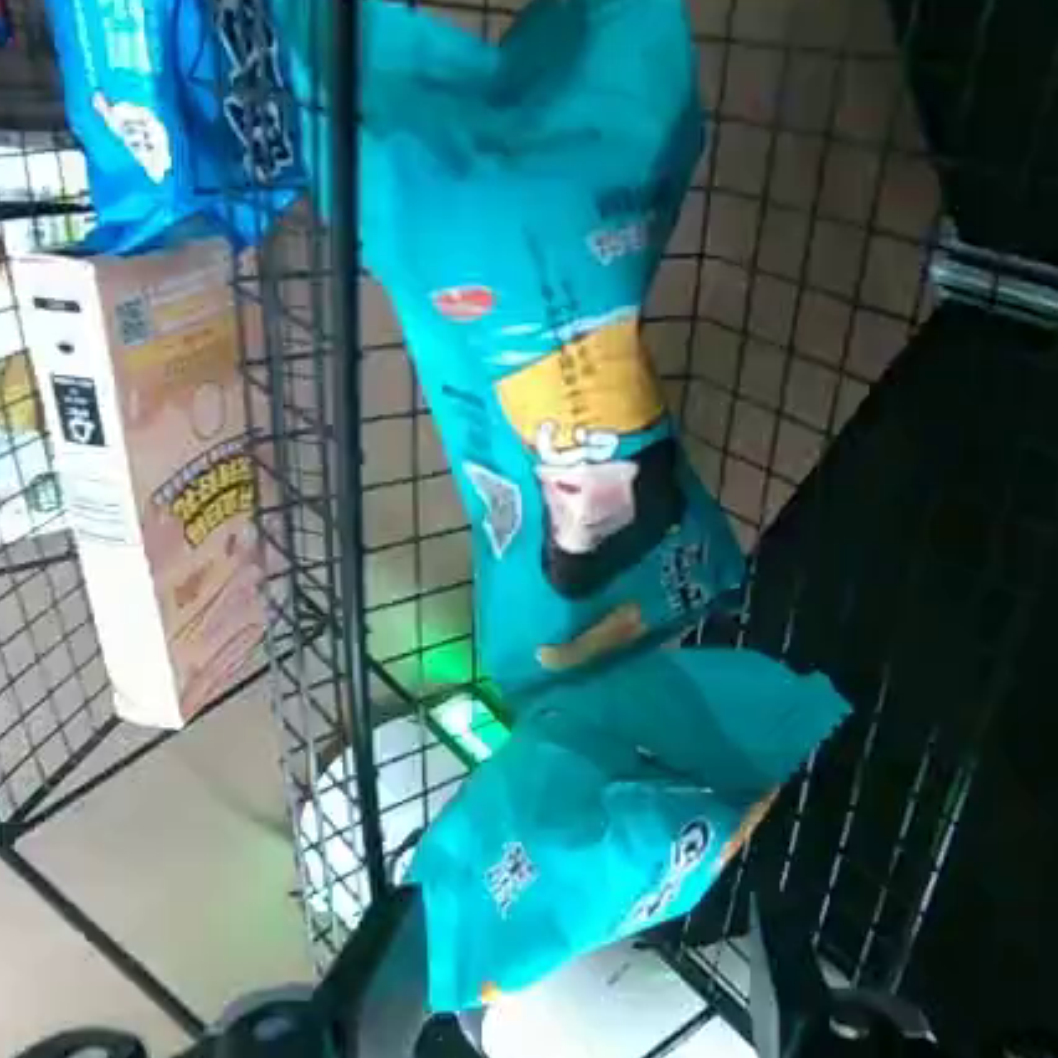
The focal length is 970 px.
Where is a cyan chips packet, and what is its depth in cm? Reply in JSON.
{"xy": [607, 810], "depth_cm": 16.2}
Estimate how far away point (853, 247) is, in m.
0.79
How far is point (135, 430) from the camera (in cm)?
28.1
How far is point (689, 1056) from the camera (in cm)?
43.8
